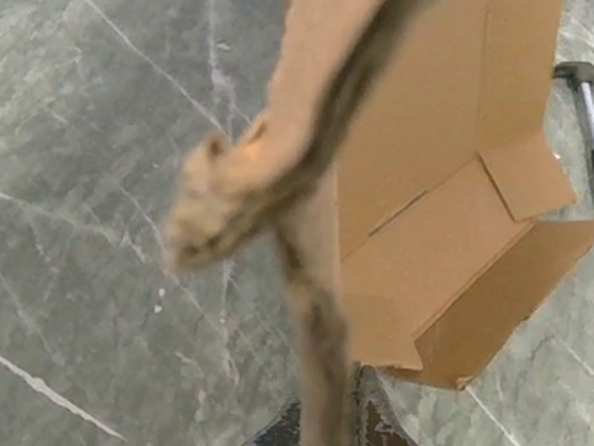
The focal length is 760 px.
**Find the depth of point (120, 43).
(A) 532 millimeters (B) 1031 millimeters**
A

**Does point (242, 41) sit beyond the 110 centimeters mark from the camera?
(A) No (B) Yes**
A

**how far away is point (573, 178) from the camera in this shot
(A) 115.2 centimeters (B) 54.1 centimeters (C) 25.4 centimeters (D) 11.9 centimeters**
B

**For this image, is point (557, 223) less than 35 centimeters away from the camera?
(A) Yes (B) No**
B

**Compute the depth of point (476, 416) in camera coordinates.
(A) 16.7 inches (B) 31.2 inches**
A

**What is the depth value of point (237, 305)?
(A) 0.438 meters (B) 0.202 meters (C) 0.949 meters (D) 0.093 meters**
A

